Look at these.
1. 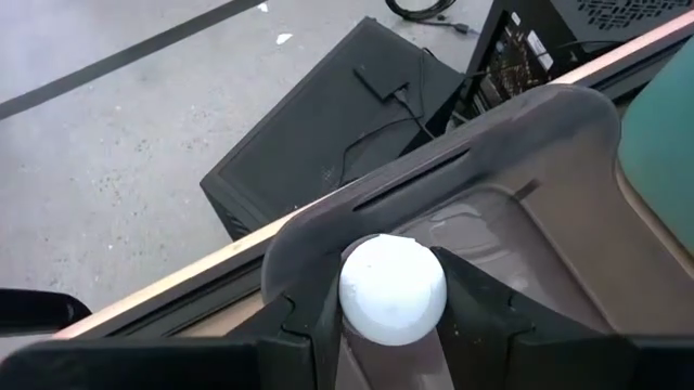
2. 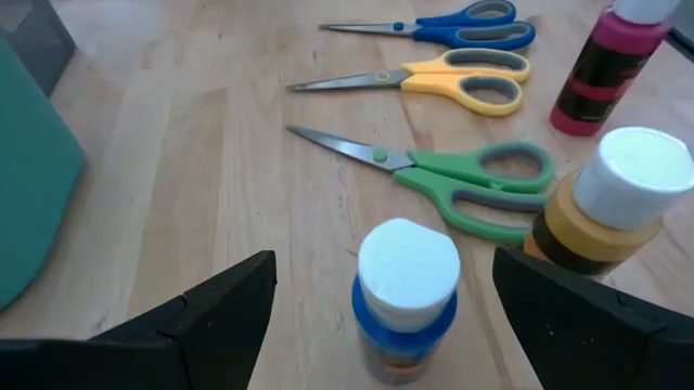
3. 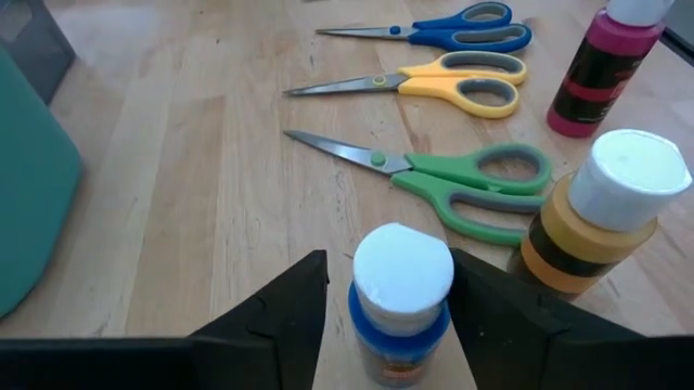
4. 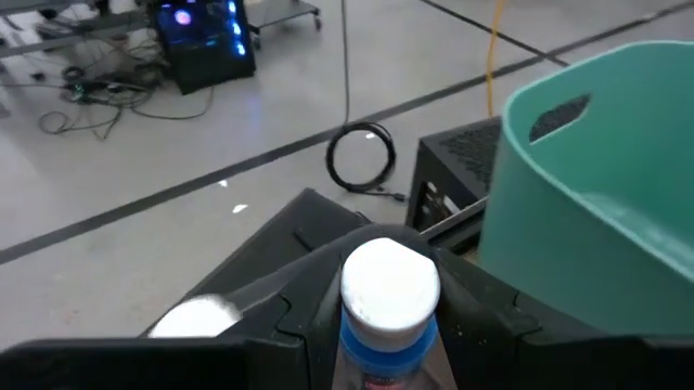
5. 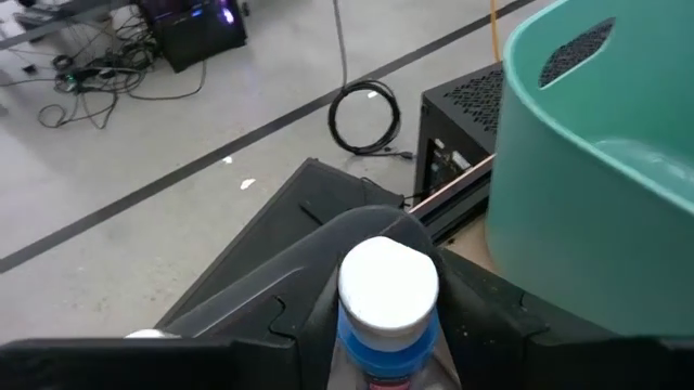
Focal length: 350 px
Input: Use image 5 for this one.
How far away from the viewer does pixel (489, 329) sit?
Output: approx. 7.1 centimetres
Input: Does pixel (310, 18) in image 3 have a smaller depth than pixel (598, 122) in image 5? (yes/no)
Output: no
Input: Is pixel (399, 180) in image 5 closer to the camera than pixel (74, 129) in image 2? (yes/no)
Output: no
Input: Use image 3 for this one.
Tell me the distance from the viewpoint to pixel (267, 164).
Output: approx. 25.3 centimetres
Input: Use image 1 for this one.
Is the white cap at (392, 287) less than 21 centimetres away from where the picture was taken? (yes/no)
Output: yes
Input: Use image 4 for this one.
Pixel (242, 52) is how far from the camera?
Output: approx. 204.0 centimetres
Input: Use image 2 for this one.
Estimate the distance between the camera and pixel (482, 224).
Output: approx. 20.0 centimetres
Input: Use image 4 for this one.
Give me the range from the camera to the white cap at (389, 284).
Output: approx. 9.5 centimetres
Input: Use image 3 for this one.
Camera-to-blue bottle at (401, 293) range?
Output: approx. 9.1 centimetres
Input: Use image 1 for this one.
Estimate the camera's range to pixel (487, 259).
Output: approx. 18.4 centimetres
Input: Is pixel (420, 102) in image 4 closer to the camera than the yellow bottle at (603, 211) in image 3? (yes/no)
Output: no
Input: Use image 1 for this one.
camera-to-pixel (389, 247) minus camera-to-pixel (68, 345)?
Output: approx. 5.6 centimetres
